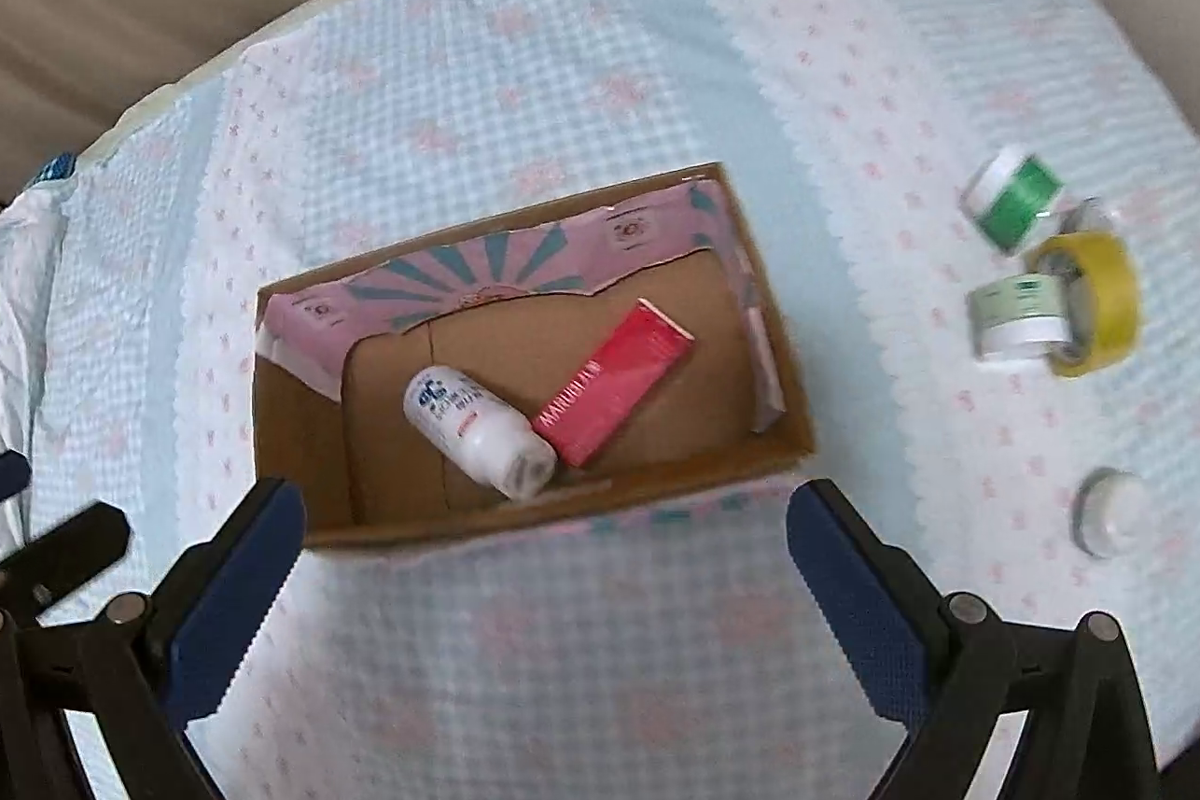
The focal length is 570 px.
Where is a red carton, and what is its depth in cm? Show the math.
Position in the image: (613, 382)
Edges: (554, 449), (671, 320)
Size in the image = √((671 - 554)² + (449 - 320)²) = 174 px
Physical size ≈ 10.3 cm
Depth = focal length · physical size / size in the image = 570 · 10.3 / 174 = 33.7 cm
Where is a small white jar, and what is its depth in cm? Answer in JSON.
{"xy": [1017, 321], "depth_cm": 25.7}
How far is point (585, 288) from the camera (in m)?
0.386
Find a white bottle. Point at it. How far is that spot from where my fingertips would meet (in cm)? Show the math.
Where the fingertips would meet: pixel (543, 477), depth ≈ 12.9 cm
White bottle: pixel (477, 420), depth ≈ 32.3 cm
Ahead = object depth - fingertip depth = 32.3 - 12.9 = 19.4 cm
Right of the fingertips ≈ -3.6 cm
Down from the fingertips ≈ 2.1 cm
Straight-line distance = √(ahead² + right² + down²) = √(19.4² + (-3.6)² + 2.1²) = 19.8 cm
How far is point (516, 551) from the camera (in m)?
0.352
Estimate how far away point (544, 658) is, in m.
0.322
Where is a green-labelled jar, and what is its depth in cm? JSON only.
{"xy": [1014, 198], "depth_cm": 27.7}
